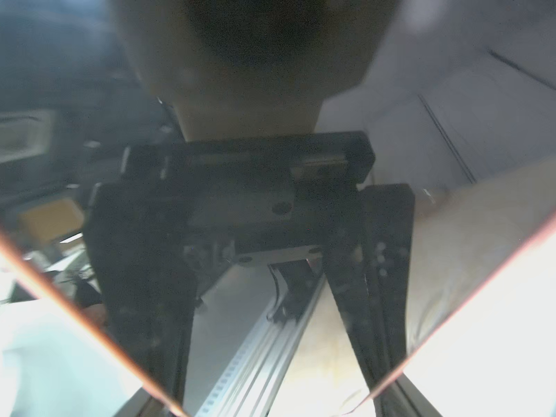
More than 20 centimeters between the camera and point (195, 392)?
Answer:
yes
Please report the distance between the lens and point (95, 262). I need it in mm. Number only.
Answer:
67
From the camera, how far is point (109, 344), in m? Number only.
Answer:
0.071
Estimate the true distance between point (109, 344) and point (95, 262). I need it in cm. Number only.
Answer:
2.5
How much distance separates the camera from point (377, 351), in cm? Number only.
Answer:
7.3
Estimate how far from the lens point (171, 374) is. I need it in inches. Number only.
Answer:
2.9
